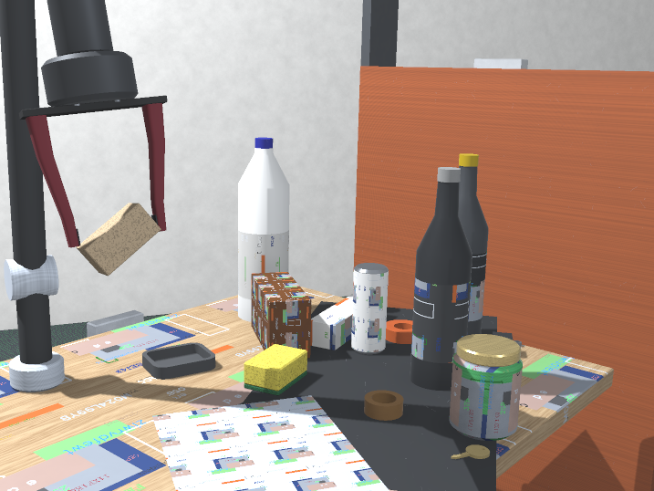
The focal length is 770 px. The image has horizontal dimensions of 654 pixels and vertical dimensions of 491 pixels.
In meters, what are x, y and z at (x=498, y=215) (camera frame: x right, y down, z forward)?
(0.337, -0.058, 1.506)

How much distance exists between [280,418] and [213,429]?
85 millimetres

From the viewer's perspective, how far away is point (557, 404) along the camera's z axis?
101.7cm

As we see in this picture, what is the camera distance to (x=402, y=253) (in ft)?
5.477

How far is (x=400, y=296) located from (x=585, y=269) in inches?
16.70

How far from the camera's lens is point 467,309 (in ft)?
3.431

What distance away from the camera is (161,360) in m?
1.128

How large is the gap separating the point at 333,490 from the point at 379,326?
15.87 inches

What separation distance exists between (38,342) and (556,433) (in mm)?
992

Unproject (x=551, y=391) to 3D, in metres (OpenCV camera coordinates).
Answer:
(0.309, 0.202, 1.058)

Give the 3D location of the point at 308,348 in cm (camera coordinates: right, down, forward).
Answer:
(-2.7, 15.5, 115.3)

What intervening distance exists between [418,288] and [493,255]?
1.734 feet

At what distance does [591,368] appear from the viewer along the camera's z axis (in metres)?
1.147

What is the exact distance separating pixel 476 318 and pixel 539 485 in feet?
1.701

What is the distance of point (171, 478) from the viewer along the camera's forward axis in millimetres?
811

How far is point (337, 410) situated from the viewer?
0.983 m

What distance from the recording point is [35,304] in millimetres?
999

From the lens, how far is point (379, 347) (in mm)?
1178
